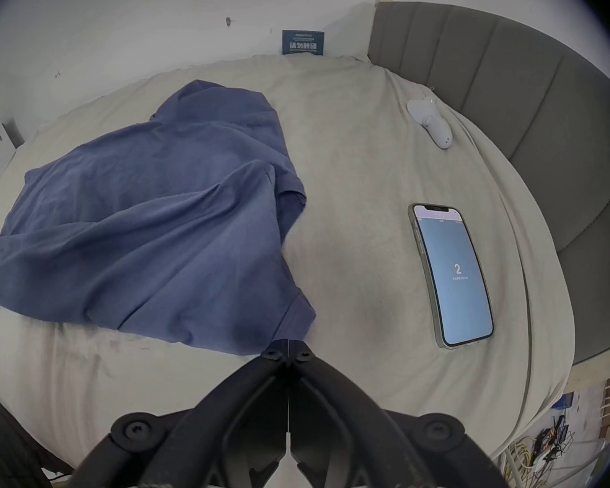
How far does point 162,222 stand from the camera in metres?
0.167

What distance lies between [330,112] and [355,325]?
30.4cm

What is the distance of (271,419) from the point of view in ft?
0.226

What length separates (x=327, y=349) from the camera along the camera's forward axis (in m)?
0.139

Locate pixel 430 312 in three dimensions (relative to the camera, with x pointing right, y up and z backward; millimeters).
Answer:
(105, -56, -157)

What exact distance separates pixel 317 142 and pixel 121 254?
0.251 m

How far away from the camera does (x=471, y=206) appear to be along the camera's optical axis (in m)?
0.217

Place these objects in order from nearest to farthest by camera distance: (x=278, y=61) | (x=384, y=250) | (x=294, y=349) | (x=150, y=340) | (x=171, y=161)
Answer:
(x=294, y=349)
(x=150, y=340)
(x=384, y=250)
(x=171, y=161)
(x=278, y=61)

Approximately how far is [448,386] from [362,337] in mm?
89

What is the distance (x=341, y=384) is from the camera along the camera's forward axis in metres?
0.068

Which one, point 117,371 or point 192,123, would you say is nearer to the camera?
point 117,371

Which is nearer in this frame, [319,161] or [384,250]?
[384,250]

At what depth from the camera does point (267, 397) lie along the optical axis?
0.225ft

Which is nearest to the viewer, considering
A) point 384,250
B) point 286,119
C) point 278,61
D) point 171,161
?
point 384,250

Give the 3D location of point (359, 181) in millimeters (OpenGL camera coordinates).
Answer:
(59, 66, -222)

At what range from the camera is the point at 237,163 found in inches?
8.47

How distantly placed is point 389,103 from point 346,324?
400 mm

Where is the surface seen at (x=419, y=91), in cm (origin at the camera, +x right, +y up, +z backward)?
(26.7, 34.5, -37.4)

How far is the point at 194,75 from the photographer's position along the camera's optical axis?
1.513 ft

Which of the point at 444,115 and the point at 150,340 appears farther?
the point at 444,115

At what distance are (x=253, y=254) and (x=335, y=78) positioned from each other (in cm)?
46.9

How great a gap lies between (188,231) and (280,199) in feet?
0.289

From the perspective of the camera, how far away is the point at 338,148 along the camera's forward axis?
0.817ft
